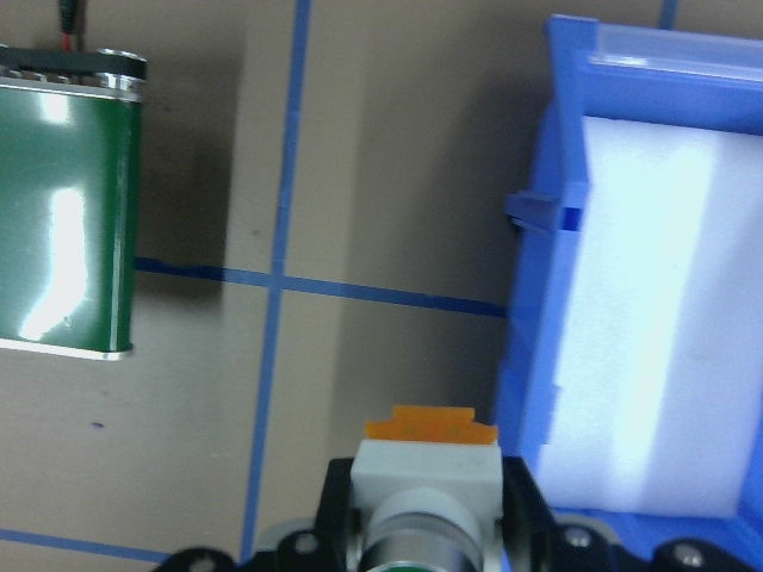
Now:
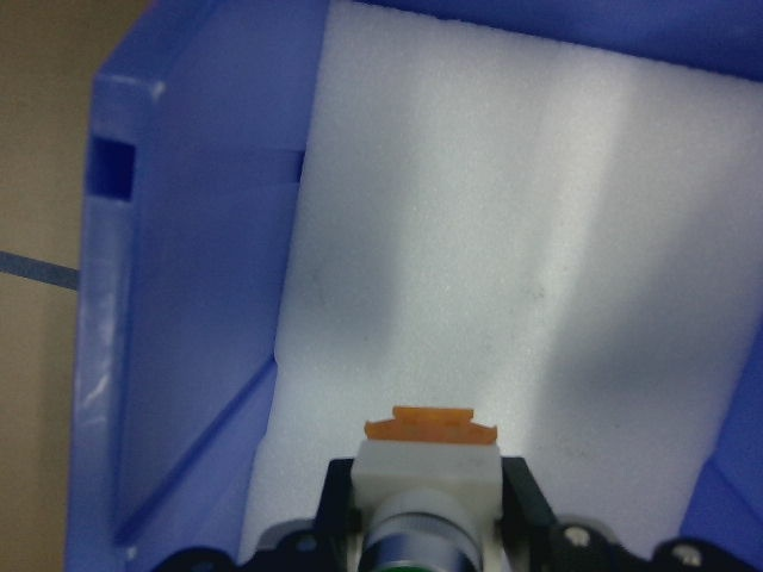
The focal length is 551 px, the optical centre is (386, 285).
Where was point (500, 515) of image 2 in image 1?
on the gripper
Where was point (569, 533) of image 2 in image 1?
on the gripper
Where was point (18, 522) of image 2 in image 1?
hidden
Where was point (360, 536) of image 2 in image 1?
moved
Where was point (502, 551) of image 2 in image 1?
moved
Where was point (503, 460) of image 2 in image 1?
on the gripper
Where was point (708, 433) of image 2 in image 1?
out of view
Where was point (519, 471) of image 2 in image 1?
on the gripper
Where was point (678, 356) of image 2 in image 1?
out of view
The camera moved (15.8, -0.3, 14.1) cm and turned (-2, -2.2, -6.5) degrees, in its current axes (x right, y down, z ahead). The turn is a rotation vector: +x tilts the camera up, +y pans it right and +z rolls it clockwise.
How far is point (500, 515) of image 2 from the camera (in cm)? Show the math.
Same point in image 1: it moves with the camera, so can't triangulate
Estimated depth ≈ 13.6 cm
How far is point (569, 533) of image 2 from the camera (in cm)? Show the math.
Same point in image 1: it moves with the camera, so can't triangulate
Estimated depth ≈ 11.1 cm
